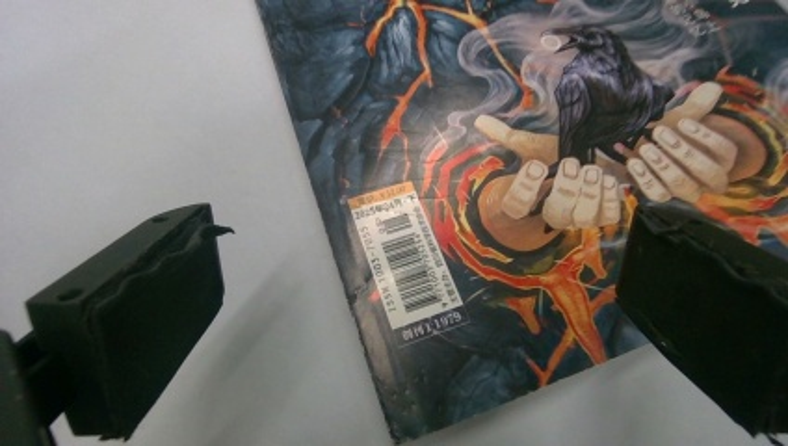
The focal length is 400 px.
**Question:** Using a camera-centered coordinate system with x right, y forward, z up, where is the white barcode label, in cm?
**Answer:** (0.7, 11.8, -2.1)

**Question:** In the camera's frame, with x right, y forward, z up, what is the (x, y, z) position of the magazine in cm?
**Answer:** (3.7, 13.8, 3.6)

